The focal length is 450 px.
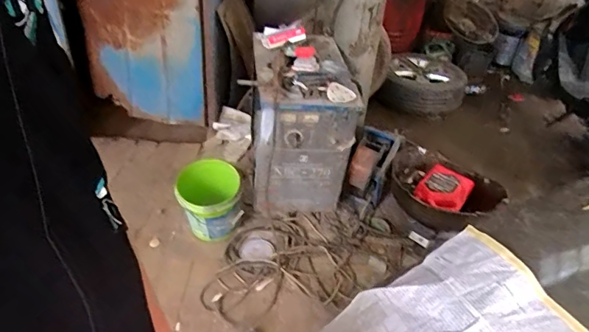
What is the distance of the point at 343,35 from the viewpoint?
6.772 ft

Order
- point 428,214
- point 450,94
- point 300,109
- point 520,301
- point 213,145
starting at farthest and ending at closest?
1. point 450,94
2. point 213,145
3. point 428,214
4. point 300,109
5. point 520,301

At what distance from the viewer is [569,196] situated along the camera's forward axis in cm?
75.0

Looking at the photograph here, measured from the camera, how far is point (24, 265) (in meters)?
0.213

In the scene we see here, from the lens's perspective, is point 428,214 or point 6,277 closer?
point 6,277

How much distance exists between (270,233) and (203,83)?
2.827 feet

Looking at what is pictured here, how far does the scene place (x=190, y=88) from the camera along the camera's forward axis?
2274 mm

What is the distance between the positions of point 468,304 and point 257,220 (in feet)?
4.797

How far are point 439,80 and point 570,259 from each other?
2298 millimetres

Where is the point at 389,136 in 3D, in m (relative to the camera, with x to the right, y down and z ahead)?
(0.436, -0.133, 2.054)

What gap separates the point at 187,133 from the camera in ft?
7.874

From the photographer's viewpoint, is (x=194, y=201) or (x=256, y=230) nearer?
(x=194, y=201)

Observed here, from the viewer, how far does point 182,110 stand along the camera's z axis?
2.328 meters

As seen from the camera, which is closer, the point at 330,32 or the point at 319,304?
the point at 319,304

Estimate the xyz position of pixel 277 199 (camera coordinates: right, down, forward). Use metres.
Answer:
(-0.069, 0.140, 1.874)

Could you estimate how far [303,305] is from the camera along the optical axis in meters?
1.647

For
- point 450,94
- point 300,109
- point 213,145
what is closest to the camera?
point 300,109

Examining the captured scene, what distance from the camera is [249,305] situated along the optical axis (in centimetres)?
165.4

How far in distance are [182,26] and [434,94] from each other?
155.5 centimetres

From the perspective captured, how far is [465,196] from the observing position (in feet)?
6.488

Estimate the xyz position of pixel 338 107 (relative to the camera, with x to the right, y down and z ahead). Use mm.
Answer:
(160, -213, 1637)

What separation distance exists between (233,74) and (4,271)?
7.468ft

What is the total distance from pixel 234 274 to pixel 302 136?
0.600 meters
